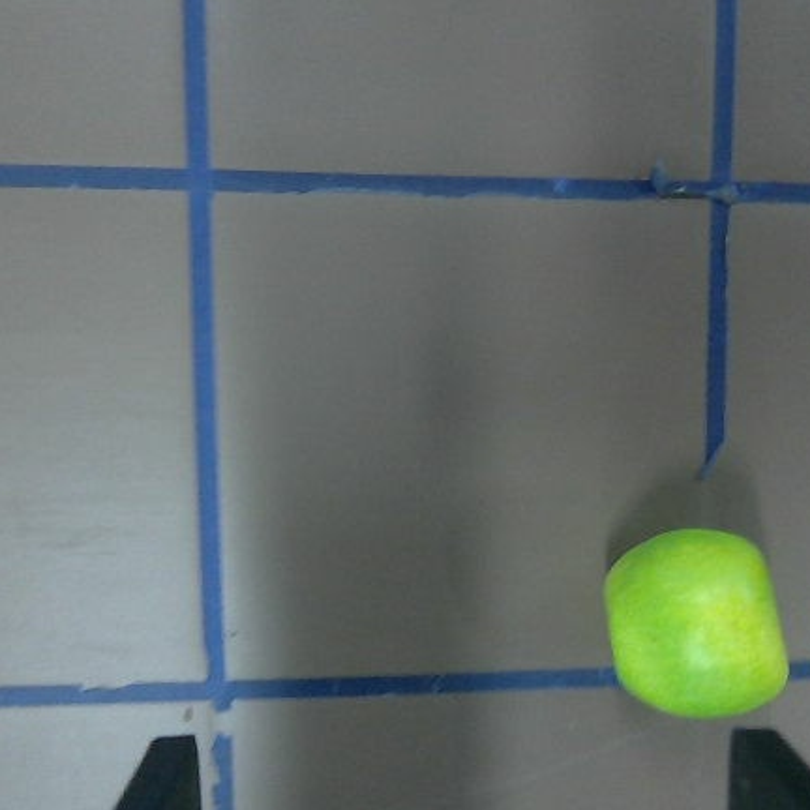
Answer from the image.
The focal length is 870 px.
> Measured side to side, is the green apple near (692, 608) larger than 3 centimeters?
yes
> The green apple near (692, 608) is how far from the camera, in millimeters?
about 366 millimeters
